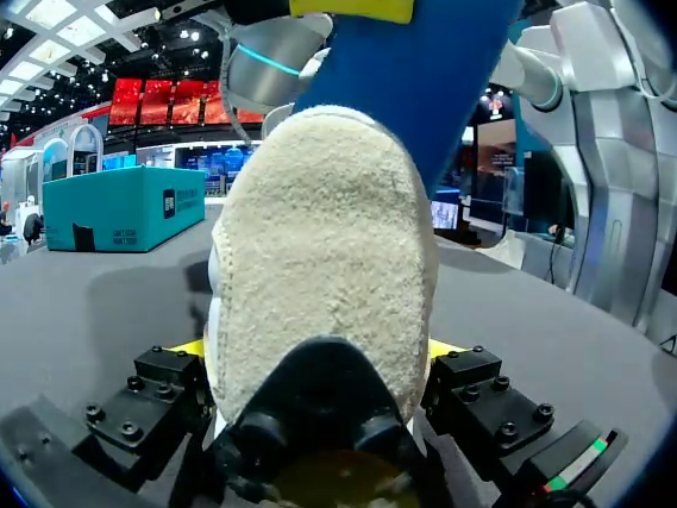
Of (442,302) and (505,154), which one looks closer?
(442,302)

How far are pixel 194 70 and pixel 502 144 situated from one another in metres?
6.45

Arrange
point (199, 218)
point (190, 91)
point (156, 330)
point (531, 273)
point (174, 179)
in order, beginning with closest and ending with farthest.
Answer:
point (156, 330) < point (174, 179) < point (199, 218) < point (531, 273) < point (190, 91)

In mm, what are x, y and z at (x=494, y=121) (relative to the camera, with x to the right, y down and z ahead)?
(3031, -2500, 3670)

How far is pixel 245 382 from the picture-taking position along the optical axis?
0.04 metres

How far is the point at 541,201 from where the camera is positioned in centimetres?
98.0

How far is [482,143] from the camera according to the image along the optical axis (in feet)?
13.22

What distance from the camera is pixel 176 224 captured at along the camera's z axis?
1.449ft

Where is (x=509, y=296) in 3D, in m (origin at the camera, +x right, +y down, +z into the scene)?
(0.204, 0.052, 0.247)

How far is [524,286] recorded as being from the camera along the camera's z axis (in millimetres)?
278

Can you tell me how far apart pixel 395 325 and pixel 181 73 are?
20.870ft

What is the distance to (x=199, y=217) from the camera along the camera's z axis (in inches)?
23.45

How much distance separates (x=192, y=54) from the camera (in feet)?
11.26

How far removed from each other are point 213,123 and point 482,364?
5717 mm

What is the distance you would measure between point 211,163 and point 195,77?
6.925ft

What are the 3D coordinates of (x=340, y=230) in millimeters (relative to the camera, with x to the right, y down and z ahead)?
(0, -4, 41)

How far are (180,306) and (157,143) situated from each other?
19.133ft

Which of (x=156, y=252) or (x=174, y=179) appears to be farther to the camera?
(x=174, y=179)

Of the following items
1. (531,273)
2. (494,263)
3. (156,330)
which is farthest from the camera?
(531,273)

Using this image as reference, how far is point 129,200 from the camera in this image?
288mm

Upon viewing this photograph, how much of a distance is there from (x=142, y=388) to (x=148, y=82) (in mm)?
6634

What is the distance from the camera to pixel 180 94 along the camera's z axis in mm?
3826

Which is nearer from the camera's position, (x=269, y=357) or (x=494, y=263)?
(x=269, y=357)
